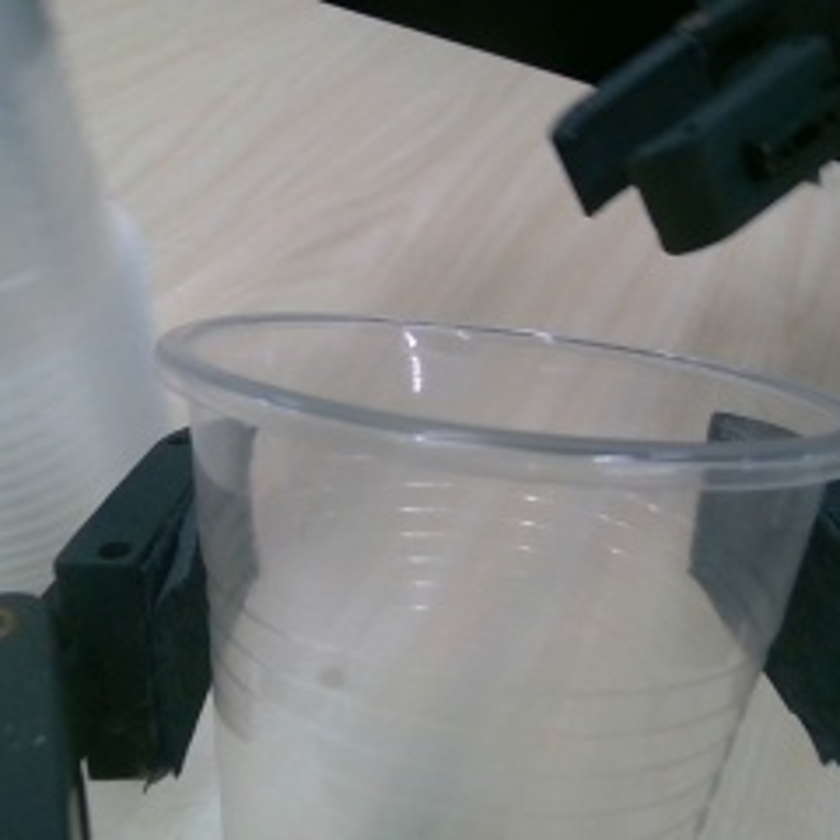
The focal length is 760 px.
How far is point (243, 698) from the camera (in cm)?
7.5
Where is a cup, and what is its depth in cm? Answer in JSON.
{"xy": [502, 558], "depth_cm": 6.0}
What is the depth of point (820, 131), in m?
0.142
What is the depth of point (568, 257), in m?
0.330
